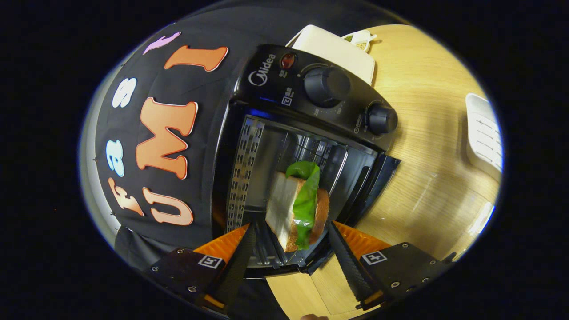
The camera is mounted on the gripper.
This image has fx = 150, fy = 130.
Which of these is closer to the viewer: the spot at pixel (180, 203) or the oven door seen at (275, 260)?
the oven door seen at (275, 260)
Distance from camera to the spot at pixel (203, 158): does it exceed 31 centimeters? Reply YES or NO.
YES
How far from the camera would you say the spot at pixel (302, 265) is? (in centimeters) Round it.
about 19 centimeters
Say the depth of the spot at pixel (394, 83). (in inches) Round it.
about 6 inches
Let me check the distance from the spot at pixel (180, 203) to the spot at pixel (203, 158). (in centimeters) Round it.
about 31 centimeters
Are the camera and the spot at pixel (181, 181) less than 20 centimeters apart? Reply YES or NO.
NO
